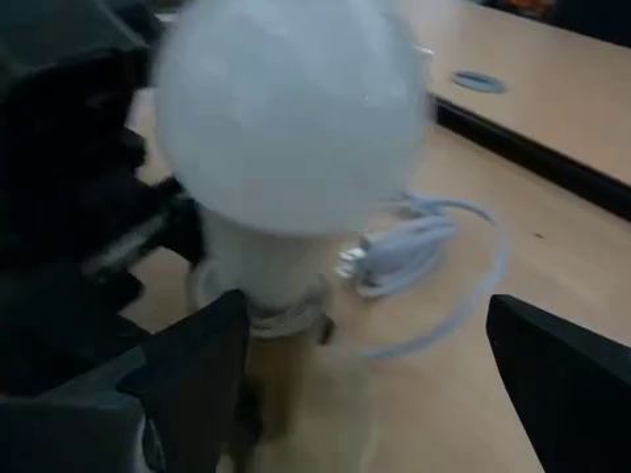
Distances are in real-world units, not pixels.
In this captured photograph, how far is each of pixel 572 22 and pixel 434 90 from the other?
97.4 cm

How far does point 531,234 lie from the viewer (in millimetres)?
304

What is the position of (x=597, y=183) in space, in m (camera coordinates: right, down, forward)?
(0.240, -0.045, 0.351)

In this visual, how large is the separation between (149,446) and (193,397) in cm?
1.4

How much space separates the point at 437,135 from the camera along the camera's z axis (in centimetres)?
41.9

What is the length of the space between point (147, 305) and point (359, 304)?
4.30 inches

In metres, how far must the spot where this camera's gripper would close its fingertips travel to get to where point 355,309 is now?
0.12

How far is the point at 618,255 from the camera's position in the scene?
297mm

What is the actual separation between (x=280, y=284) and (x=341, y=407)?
0.09 metres

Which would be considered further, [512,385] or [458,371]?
[458,371]

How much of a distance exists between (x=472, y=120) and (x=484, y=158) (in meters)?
0.05

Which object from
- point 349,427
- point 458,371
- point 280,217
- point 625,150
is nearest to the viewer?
point 280,217

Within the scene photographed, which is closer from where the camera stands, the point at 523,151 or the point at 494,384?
the point at 494,384

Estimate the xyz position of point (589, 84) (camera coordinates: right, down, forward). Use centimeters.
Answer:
(43.0, -23.9, 64.9)

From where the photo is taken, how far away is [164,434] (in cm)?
6.6

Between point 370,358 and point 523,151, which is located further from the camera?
point 523,151

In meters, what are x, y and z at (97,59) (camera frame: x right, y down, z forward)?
(-0.058, -0.047, 0.115)

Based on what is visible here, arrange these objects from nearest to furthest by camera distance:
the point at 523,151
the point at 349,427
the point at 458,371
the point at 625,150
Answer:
the point at 349,427, the point at 458,371, the point at 523,151, the point at 625,150

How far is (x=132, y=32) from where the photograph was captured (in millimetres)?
125

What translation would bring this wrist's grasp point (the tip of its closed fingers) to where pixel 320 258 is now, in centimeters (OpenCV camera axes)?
(-1.3, -1.3, 0.5)

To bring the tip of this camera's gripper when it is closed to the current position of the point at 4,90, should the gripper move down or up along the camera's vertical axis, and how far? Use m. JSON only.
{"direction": "up", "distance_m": 0.054}

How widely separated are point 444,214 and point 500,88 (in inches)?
13.81

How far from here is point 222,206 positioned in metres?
0.09

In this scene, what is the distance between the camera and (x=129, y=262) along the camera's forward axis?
0.541ft

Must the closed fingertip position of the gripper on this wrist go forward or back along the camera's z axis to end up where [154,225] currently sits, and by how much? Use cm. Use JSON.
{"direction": "forward", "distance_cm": 6.4}

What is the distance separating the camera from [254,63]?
8.1cm

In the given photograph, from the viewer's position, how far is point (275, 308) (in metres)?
0.12
